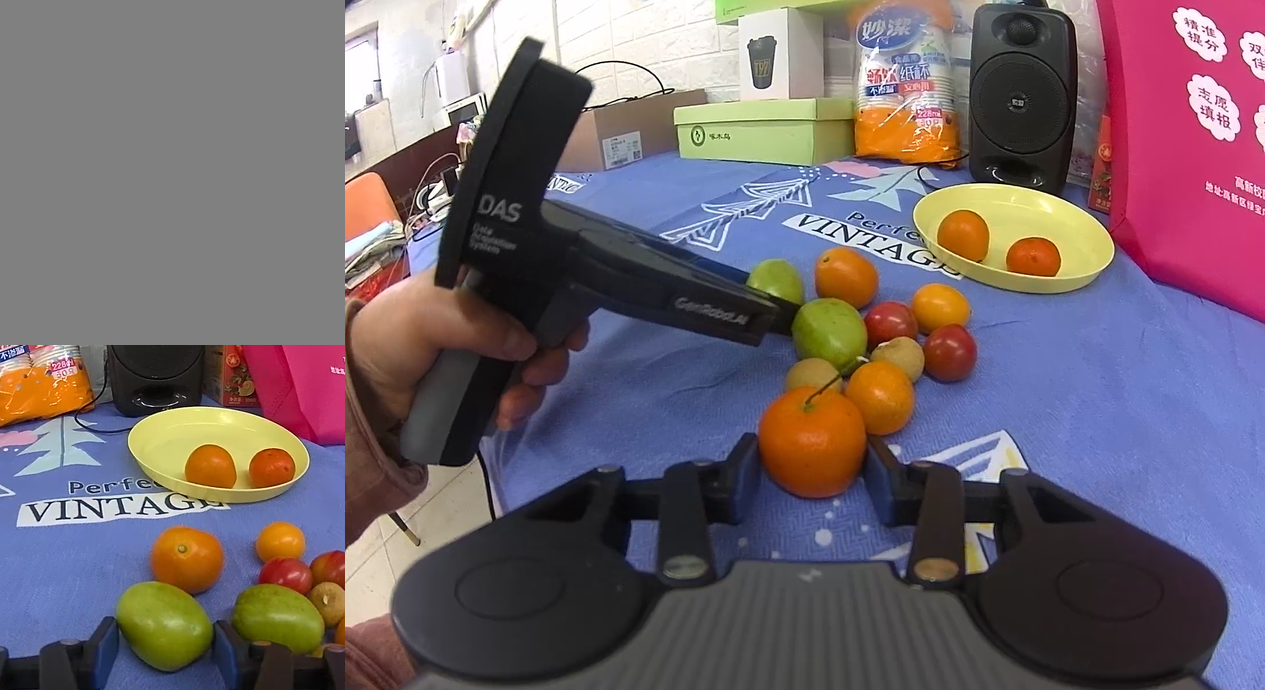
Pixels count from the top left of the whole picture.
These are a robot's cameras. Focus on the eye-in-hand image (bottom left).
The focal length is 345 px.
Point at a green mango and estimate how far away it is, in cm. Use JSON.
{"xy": [164, 626], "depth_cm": 13.6}
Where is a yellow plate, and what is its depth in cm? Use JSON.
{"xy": [162, 441], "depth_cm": 36.4}
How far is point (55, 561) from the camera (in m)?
0.220
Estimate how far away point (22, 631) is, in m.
0.175
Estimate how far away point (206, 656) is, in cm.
16.6
